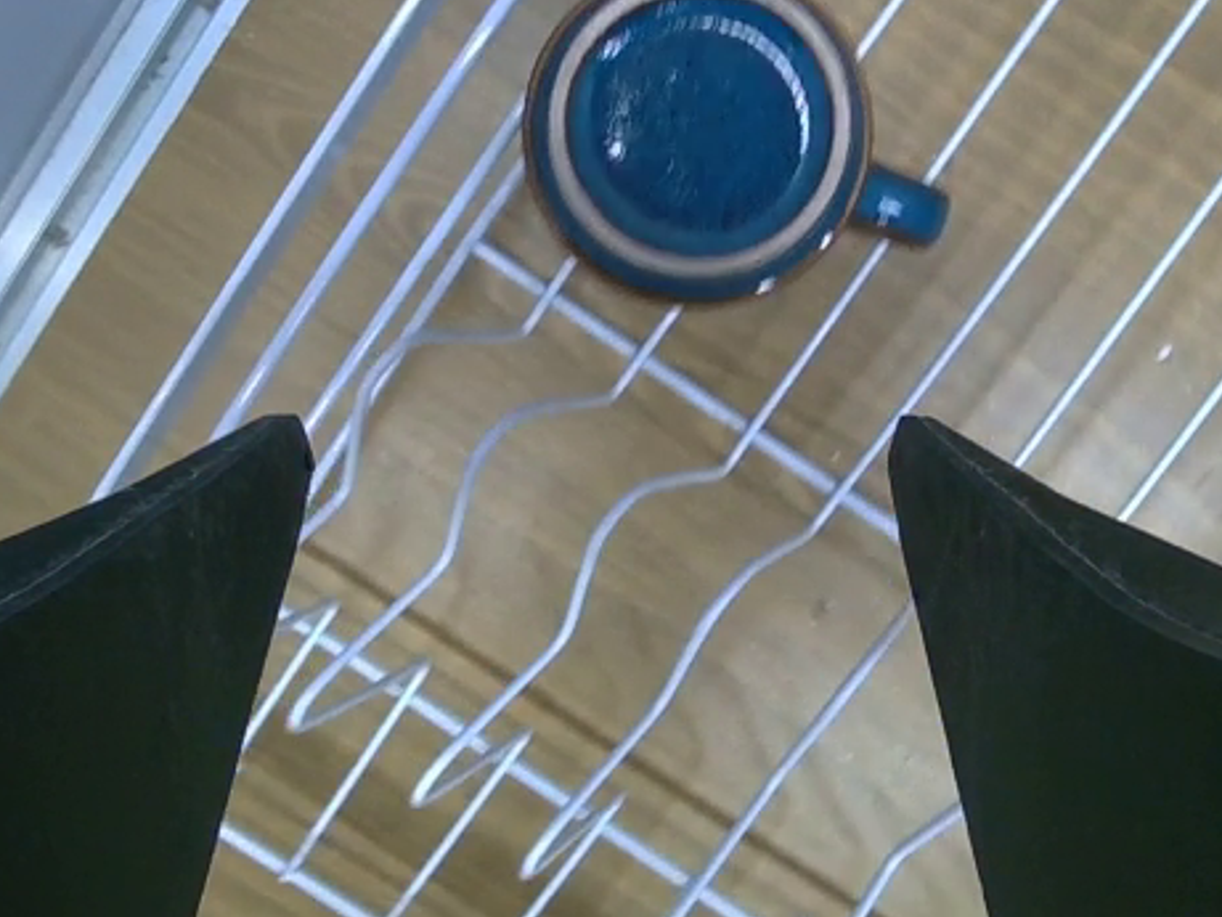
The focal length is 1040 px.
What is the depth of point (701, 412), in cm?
28.2
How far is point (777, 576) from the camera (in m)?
0.286
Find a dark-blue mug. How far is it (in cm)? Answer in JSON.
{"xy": [695, 128], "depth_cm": 17.3}
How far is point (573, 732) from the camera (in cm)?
29.3
